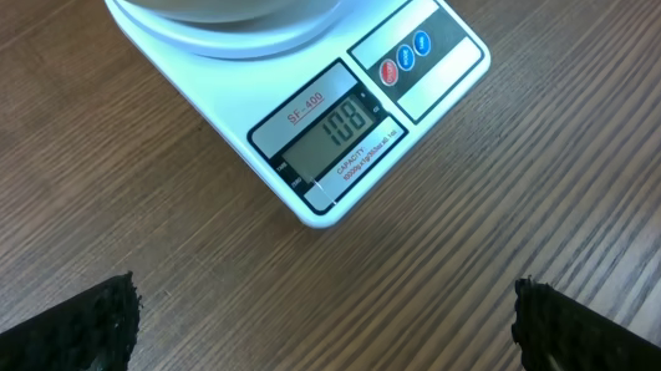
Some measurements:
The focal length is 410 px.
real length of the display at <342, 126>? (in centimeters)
5.0 centimeters
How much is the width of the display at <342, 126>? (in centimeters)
2.0 centimeters
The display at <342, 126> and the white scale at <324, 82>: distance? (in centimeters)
2.5 centimeters
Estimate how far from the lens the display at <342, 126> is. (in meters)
0.211 meters
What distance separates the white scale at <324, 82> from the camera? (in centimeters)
21.4 centimeters
